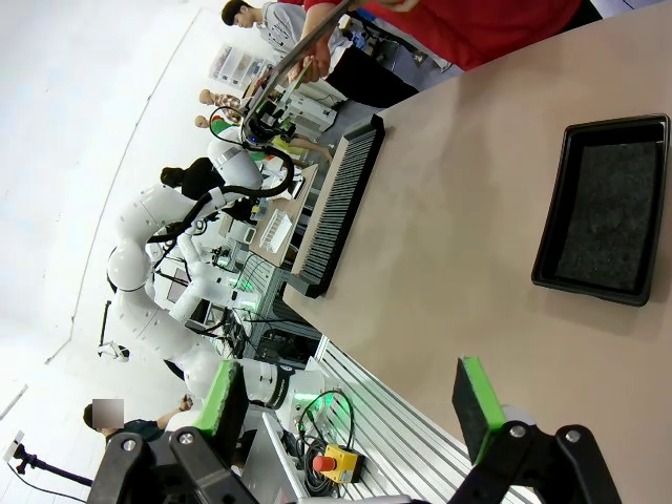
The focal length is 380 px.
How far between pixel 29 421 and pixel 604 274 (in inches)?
164.17

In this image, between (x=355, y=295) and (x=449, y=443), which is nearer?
(x=449, y=443)

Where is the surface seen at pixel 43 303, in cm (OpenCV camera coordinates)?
(-401.7, 60.2, 402.9)

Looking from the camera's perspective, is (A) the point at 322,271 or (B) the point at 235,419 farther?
(A) the point at 322,271

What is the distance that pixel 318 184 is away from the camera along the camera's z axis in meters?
2.09

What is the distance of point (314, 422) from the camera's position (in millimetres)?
970

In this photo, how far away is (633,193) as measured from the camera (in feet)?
0.93

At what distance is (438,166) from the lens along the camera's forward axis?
64.4 cm

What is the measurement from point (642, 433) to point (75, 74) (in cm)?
572.0

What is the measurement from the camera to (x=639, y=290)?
0.25 m

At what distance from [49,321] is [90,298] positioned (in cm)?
74.9

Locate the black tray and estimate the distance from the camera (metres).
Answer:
[609,215], 0.305 metres

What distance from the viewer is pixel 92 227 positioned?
13.865 ft

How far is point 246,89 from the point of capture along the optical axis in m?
4.59

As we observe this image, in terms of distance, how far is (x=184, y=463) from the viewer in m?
0.10

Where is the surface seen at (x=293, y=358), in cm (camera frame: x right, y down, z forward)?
(-30.8, 68.8, 256.3)

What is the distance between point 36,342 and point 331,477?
495.0 centimetres

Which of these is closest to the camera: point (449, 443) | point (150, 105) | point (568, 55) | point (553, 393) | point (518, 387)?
point (553, 393)
